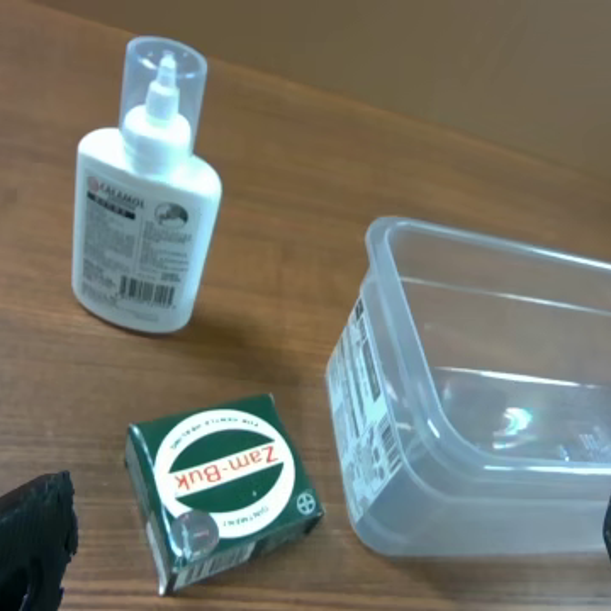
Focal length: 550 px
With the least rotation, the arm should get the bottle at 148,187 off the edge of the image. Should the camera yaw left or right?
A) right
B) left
A)
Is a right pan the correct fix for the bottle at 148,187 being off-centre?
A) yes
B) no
B)
